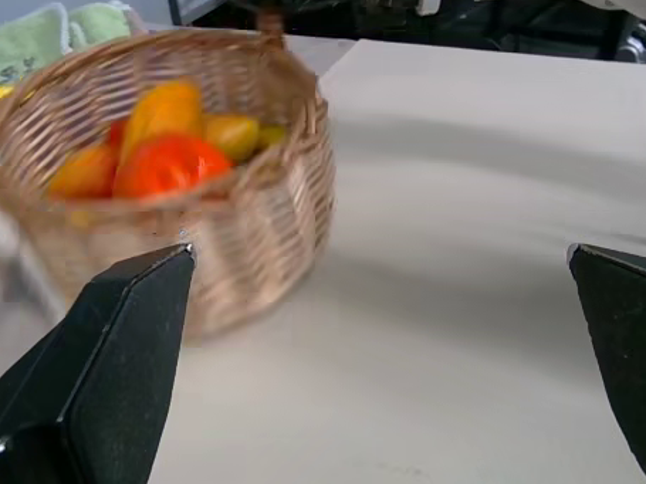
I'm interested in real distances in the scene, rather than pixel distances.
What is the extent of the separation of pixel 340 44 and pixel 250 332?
489mm

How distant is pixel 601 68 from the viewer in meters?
0.587

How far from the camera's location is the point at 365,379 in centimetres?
29.3

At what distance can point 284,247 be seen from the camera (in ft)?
1.029

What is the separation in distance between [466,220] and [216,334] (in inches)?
7.45

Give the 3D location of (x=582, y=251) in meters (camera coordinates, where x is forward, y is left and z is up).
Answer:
(0.094, -0.044, -0.002)

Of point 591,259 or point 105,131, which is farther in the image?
point 105,131

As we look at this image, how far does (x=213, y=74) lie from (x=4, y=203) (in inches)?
7.20

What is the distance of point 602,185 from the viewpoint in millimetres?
416

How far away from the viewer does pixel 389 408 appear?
27.9 centimetres

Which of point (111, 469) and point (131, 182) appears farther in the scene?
point (131, 182)

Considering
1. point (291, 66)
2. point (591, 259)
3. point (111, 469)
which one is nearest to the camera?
point (111, 469)

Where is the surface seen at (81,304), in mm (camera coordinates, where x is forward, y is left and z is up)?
(75, 32, -8)

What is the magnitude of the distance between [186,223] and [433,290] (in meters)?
0.154

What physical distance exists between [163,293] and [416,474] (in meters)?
0.201

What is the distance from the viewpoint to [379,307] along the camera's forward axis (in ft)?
1.090

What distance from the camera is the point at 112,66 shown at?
39.3 centimetres

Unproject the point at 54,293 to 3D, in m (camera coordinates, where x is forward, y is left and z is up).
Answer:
(0.304, 0.144, -0.027)

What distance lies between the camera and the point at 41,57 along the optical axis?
1.788 feet

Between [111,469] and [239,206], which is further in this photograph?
[239,206]

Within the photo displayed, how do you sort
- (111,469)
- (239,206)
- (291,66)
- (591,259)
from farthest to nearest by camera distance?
(291,66)
(239,206)
(591,259)
(111,469)

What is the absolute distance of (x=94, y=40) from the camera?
0.545 metres

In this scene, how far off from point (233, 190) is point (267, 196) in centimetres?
1.9
